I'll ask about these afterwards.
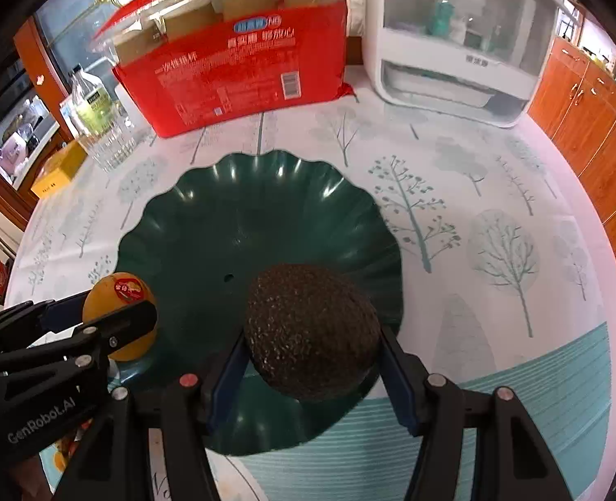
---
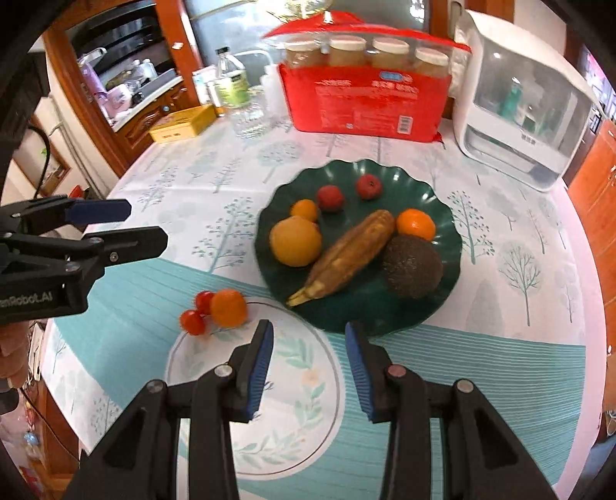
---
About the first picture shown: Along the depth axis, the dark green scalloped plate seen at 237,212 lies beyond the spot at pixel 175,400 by 14.9 centimeters.
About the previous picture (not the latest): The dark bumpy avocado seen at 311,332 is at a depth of 9.2 centimeters.
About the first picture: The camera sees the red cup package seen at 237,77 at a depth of 23.9 centimeters.
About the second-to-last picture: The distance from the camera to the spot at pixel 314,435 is 11.2 centimeters.
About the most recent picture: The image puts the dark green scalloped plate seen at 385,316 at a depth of 21.7 centimeters.
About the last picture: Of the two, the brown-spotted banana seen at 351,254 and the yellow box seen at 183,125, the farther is the yellow box.
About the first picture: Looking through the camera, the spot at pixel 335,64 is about 24.7 centimeters away.
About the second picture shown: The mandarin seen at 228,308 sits 22.2 centimeters from the camera.
